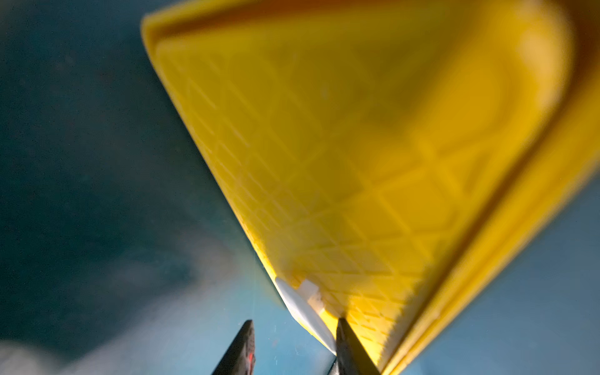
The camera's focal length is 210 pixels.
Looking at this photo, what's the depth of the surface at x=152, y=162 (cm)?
about 6.2 centimetres
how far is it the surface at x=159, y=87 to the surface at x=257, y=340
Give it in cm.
about 14.4 centimetres
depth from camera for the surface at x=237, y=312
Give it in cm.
about 11.6 centimetres
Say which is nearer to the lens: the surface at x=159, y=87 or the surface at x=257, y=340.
the surface at x=159, y=87
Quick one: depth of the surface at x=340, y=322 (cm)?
about 8.7 centimetres
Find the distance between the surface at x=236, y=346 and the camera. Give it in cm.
about 7.5 centimetres
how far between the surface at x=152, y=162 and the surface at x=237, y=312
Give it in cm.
about 8.8 centimetres
